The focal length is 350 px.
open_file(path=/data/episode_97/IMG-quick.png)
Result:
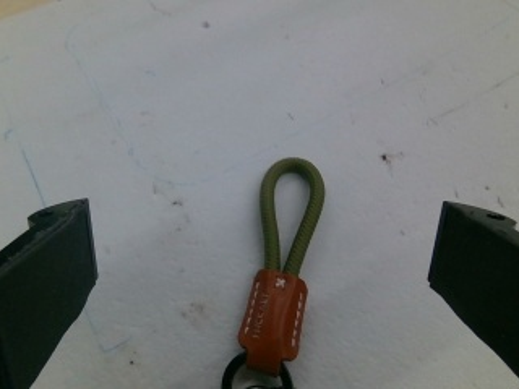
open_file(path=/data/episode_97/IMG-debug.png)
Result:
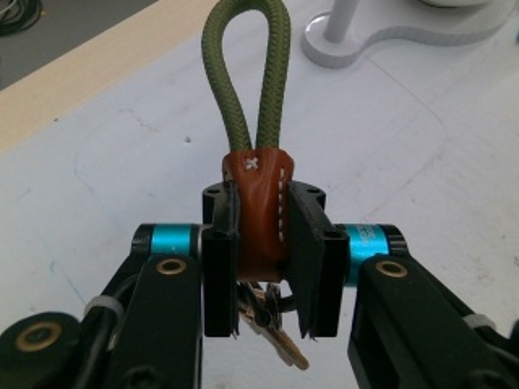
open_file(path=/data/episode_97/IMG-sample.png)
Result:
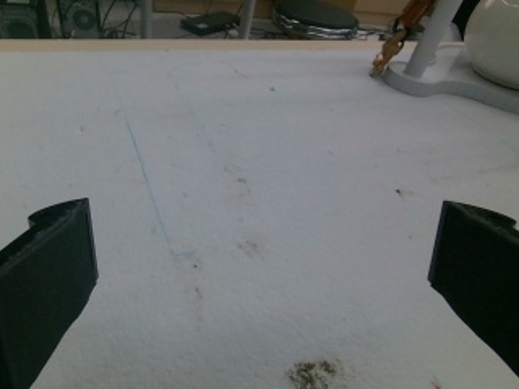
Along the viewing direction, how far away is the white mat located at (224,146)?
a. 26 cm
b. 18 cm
a. 26 cm
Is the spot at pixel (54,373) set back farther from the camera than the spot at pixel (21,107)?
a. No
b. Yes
a. No
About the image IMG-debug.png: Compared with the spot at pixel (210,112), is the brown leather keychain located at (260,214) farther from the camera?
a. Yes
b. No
b. No
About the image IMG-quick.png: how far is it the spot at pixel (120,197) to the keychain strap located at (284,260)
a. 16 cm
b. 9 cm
b. 9 cm
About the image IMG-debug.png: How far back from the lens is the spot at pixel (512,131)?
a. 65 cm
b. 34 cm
b. 34 cm
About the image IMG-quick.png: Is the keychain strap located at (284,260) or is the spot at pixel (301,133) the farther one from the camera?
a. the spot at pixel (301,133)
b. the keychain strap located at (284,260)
a. the spot at pixel (301,133)
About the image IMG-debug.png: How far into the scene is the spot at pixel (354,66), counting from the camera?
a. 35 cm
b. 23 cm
a. 35 cm
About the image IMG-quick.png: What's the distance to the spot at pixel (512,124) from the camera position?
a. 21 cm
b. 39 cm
a. 21 cm
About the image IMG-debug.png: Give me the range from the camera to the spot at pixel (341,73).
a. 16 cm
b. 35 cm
b. 35 cm
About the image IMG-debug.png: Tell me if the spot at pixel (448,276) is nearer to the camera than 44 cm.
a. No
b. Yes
b. Yes
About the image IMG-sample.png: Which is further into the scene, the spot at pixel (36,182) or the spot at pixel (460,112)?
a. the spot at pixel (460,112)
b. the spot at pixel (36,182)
a. the spot at pixel (460,112)
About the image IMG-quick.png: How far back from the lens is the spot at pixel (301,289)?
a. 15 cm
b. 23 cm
a. 15 cm
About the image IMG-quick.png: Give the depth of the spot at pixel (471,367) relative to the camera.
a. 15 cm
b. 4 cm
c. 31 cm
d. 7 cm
a. 15 cm
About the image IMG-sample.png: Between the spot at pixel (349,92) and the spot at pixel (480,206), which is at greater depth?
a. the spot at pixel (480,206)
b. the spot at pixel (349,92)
b. the spot at pixel (349,92)
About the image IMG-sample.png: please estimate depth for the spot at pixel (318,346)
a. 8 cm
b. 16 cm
b. 16 cm
